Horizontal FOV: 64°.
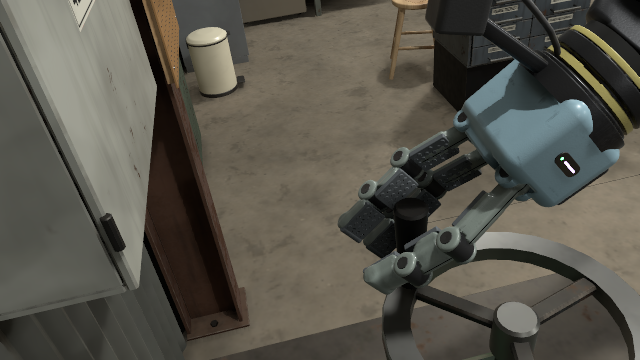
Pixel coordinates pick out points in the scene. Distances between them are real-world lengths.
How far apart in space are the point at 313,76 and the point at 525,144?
316.1 cm

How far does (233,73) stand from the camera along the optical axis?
3251mm

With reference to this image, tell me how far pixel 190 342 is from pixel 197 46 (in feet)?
6.153

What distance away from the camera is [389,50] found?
11.650ft

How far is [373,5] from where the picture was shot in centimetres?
432.3

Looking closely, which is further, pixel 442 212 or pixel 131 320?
pixel 442 212

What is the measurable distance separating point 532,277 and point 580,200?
511 mm

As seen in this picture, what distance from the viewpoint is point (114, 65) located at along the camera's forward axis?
0.767 meters

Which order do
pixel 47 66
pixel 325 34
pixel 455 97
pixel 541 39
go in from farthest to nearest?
pixel 325 34 > pixel 455 97 > pixel 541 39 > pixel 47 66

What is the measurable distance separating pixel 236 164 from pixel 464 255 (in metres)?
2.391

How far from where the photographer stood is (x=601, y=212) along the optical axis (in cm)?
206.6

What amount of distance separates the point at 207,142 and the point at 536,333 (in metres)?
2.629

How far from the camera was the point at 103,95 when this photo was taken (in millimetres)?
671

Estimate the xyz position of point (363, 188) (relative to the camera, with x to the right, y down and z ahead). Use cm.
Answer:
(2.8, 0.6, 33.7)

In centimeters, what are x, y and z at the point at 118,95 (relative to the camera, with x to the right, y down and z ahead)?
(-29.4, -12.3, 75.2)

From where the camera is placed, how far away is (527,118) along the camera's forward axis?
0.865 ft

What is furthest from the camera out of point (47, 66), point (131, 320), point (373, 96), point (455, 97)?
point (373, 96)

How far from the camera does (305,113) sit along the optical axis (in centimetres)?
296.5

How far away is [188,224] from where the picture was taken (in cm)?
159.2

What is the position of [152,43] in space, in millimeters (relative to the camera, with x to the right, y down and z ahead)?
(-409, -333, 1257)

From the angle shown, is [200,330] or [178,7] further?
[178,7]

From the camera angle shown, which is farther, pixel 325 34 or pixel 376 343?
pixel 325 34

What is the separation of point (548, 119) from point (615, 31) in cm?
5.6
